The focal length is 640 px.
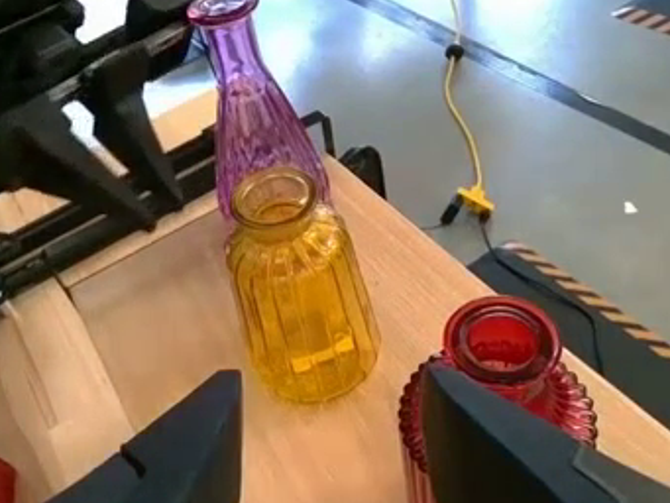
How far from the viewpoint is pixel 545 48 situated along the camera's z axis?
234.9cm

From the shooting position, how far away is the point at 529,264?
65.30 inches

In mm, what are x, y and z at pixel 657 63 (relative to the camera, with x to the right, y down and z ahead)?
(1036, -605, 2197)

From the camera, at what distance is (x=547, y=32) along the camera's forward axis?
2.420 meters

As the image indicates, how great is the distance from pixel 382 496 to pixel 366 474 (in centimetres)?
1.2

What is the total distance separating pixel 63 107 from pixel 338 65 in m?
2.274

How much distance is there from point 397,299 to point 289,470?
0.112m

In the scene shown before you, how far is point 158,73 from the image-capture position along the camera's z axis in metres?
0.359

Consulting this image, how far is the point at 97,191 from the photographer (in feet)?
0.944

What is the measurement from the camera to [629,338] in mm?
1465

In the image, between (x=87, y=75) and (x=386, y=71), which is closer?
(x=87, y=75)

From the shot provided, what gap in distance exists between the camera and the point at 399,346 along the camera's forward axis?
32.9 cm

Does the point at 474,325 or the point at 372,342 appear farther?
the point at 372,342

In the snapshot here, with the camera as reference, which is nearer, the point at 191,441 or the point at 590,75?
the point at 191,441

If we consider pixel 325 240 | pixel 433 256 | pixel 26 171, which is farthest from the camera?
pixel 433 256

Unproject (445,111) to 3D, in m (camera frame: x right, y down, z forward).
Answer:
(0.358, -0.463, 2.185)

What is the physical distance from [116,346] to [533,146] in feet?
6.010

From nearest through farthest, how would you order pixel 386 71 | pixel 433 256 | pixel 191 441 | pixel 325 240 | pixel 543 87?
pixel 191 441, pixel 325 240, pixel 433 256, pixel 543 87, pixel 386 71

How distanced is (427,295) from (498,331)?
0.172 metres

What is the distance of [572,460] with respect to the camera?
0.074 m

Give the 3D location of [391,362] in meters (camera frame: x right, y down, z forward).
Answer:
(0.028, 0.056, 0.323)

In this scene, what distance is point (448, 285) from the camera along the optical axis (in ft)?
1.162

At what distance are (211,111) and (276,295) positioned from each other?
0.563 meters
